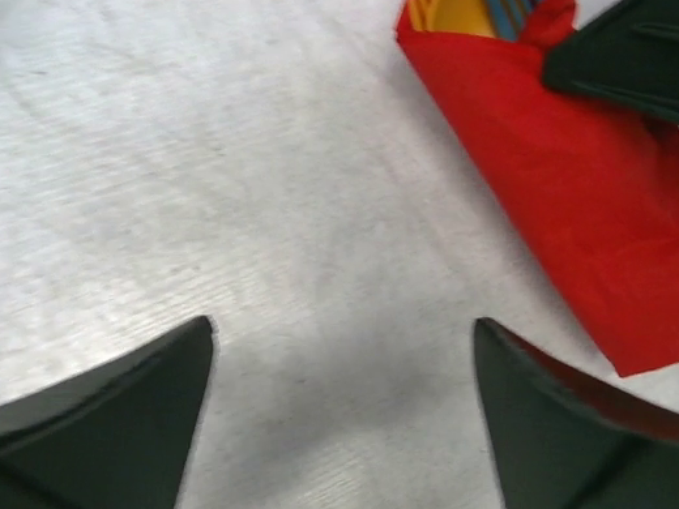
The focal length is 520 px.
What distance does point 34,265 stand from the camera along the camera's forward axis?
213 millimetres

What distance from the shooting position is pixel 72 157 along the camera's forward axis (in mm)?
222

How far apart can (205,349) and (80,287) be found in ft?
0.322

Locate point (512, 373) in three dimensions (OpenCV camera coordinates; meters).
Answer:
(0.038, 0.026, 0.111)

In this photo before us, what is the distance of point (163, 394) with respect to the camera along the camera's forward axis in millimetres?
115

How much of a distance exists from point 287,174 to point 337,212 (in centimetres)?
2.8

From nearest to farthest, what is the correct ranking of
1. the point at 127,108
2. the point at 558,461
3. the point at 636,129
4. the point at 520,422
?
1. the point at 558,461
2. the point at 520,422
3. the point at 636,129
4. the point at 127,108

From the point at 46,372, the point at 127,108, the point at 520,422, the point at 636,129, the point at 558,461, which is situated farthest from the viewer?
the point at 127,108

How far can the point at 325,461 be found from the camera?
216mm

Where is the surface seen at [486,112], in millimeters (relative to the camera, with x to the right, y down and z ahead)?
(58, -55, 200)

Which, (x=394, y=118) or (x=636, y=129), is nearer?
(x=636, y=129)

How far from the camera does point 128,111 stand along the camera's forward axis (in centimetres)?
22.9

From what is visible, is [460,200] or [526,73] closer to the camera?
[526,73]

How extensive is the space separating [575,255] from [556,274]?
0.039ft

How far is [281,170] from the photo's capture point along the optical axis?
0.235 meters

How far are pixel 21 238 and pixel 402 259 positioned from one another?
0.528 ft

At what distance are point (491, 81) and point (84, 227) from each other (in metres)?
0.175

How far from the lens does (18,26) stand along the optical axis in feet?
0.750

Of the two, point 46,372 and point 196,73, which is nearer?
point 46,372

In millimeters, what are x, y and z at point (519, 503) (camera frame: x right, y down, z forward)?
(39, 53, 106)

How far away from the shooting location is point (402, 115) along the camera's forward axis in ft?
0.817

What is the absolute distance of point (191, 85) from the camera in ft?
0.773

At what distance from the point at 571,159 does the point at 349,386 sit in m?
0.130
